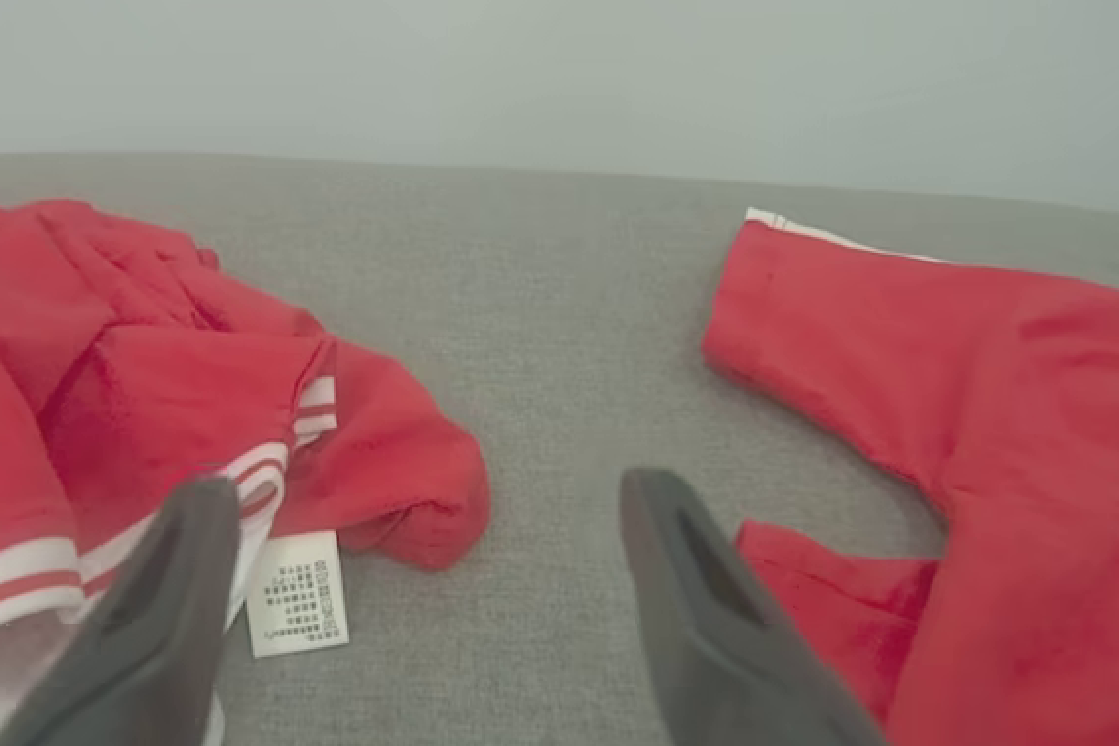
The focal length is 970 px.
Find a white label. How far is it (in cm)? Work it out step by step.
Pixel: (295, 593)
Opposite edges: (287, 537), (301, 651)
Size in the image = sqrt((301 - 287)^2 + (651 - 537)^2) = 115 px
Real size ≈ 3.0 cm
Distance = focal length * real size / size in the image = 970 * 3.0 / 115 = 25.3 cm
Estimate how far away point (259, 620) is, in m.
0.26
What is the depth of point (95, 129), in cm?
69.1
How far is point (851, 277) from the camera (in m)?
0.38
